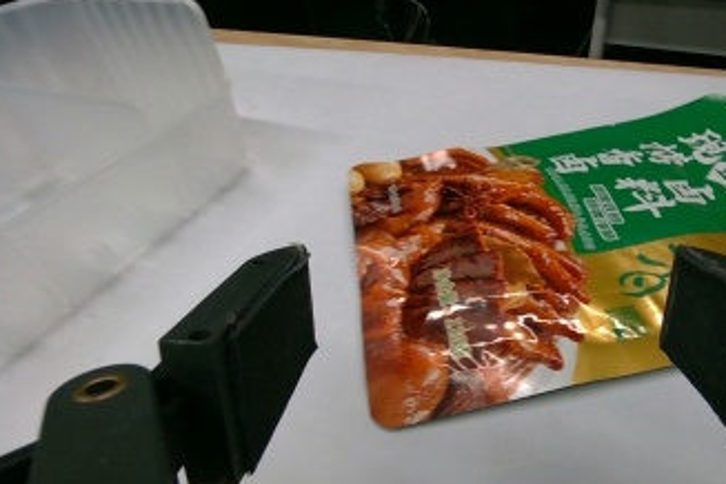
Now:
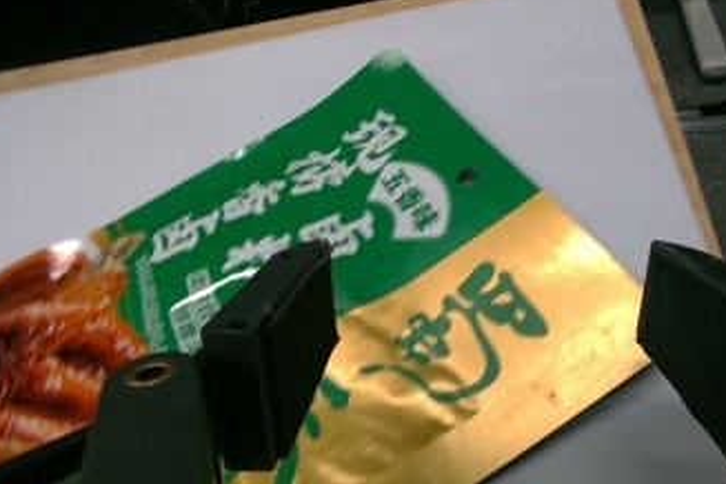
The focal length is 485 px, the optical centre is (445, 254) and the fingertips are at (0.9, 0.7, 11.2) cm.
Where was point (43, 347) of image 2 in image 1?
[493, 198]
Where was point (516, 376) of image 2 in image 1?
out of view
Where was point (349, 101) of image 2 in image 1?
[681, 118]
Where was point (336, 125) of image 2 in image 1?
[672, 130]
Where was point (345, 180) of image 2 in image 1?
[685, 164]
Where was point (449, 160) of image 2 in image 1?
out of view
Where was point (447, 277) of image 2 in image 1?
out of view
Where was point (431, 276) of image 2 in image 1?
out of view
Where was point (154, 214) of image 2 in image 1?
[537, 148]
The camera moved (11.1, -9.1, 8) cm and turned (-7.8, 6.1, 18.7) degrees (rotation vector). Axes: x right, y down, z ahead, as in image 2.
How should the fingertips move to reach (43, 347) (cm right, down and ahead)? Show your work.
Match in image 1: (493, 198)
Lens distortion: small
Without the rotation = (493, 198) rotated by (7.8, -6.1, -18.7) degrees = (411, 127)
Disparity in x = 411 - 43 = 368 px
Pixels from centre = 411 - 445 = -34 px
Depth = (focal length × move right - pixels from centre × move ahead) / disparity = (485 × 11.1 - (-34) × 8) / 368 = (5383.5 - (-272)) / 368 = 5655.5 / 368 = 15.4 cm
Right of the camera = (x - centre x) × depth / focal length = (43 - 445) × 15.4 / 485 = -12.8 cm
Down from the camera = (y - centre y) × depth / focal length = (347 - 254) × 15.4 / 485 = 3.0 cm
Offset = (right, down, depth) - fingertips = (-12.8, 3.0, 15.4) - (0.9, 0.7, 11.2) = (-13.7, 2.3, 4.2) cm
If I closed now, would that point be between the fingertips? no
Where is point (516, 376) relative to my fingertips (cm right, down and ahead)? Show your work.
Match in image 1: out of view, so can't triangulate
Depth ≈ 12.4 cm
Right of the camera = (x - centre x) × depth / focal length = (516 - 445) × 12.4 / 485 = 1.8 cm
Down from the camera = (y - centre y) × depth / focal length = (376 - 254) × 12.4 / 485 = 3.1 cm
Offset = (right, down, depth) - fingertips = (1.8, 3.1, 12.4) - (0.9, 0.7, 11.2) = (0.9, 2.4, 1.2) cm
If I closed now, would that point be between the fingertips? no
